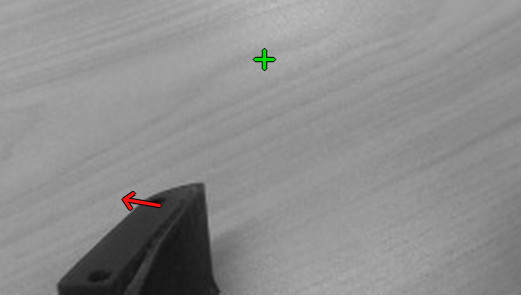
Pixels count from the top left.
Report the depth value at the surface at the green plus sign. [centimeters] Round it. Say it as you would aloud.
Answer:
Sixteen centimetres.
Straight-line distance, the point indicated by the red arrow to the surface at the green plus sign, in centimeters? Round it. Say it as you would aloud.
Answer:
Six centimetres.
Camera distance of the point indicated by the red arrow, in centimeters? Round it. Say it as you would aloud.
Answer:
Fourteen centimetres.
